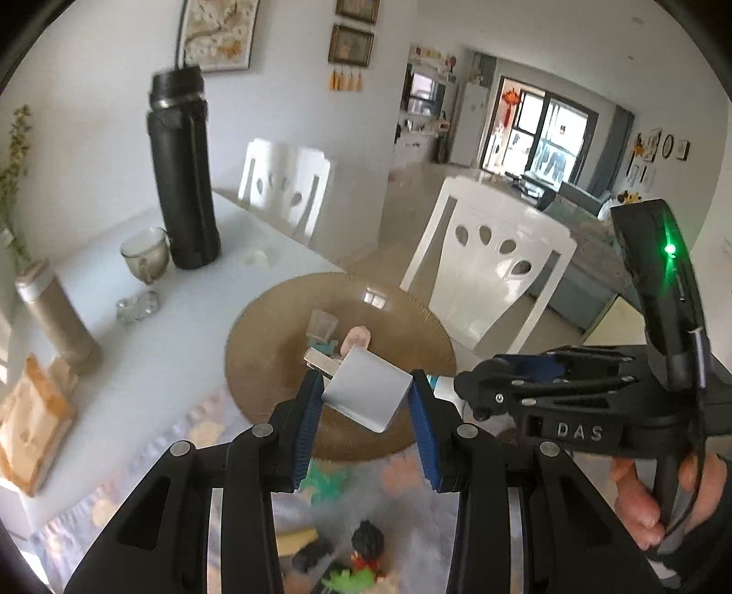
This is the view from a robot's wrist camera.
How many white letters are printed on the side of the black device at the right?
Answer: Three letters
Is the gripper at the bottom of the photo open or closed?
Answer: It is closed around a white, cube-shaped object.
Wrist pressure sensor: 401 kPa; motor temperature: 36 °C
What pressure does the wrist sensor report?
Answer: The wrist sensor reports a pressure of 401 kPa.
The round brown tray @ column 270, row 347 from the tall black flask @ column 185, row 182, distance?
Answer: around 306 millimetres
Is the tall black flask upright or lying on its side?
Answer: Standing upright
